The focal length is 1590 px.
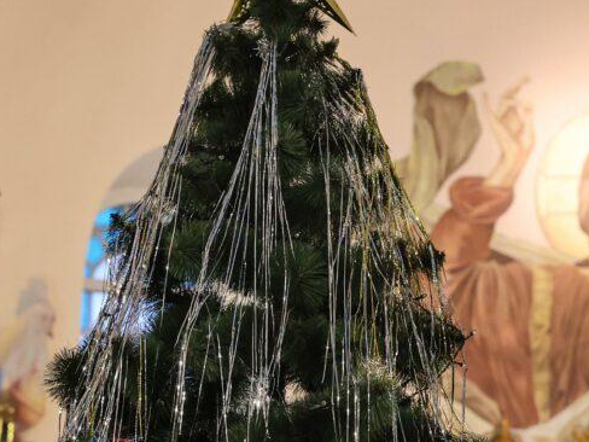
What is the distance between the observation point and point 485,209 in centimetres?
1413

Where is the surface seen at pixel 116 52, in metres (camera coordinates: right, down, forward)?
(-1.57, -1.49, 14.21)

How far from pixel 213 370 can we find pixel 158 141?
31.8ft

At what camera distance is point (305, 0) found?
18.0ft

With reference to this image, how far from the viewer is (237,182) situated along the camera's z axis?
16.3ft

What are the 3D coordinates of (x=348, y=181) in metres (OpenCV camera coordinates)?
(0.17, -0.12, 5.01)

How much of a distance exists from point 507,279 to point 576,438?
5.04 ft

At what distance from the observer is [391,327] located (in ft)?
16.5

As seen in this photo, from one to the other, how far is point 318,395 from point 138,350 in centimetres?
57

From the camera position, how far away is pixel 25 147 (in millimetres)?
14142

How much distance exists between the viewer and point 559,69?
46.3 feet

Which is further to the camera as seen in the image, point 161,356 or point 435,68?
point 435,68

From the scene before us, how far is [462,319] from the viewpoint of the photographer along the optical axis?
13926 millimetres

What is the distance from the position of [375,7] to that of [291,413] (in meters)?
9.77

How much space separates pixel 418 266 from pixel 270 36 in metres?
0.89

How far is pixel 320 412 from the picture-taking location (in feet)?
15.5

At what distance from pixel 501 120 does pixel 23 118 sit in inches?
166

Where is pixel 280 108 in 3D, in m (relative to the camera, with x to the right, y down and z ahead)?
(-0.04, -0.36, 5.06)

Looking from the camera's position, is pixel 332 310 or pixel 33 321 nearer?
pixel 332 310

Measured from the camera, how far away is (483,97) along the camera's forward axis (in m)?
14.2

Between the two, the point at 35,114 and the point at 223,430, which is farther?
the point at 35,114
